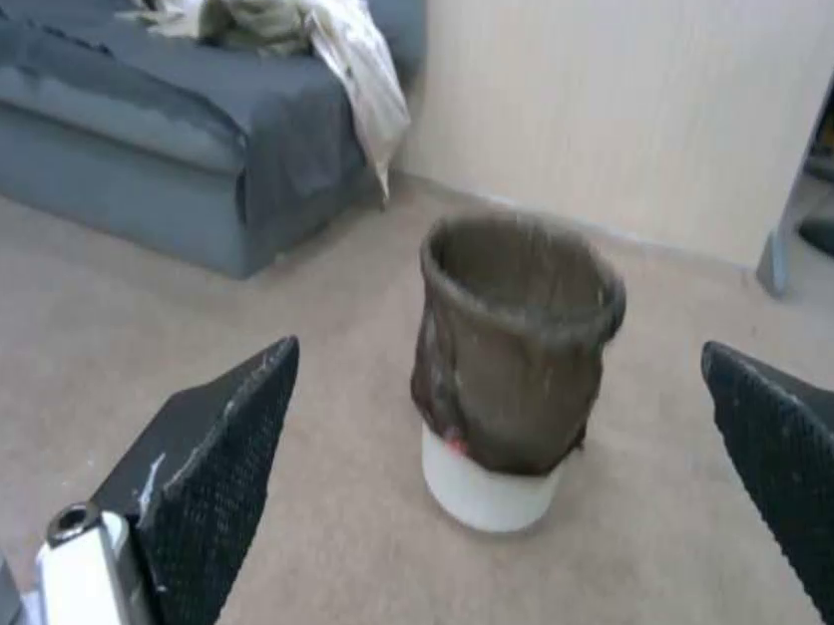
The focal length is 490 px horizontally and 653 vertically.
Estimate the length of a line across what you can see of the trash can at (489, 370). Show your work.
Real size ~ 21.2 cm
Edges: (414, 365), (601, 379)
Size in the image = sqrt((601 - 414)**2 + (379 - 365)**2) = 188 px
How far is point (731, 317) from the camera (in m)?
1.177
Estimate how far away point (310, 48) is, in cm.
113.0
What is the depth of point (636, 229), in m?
1.447
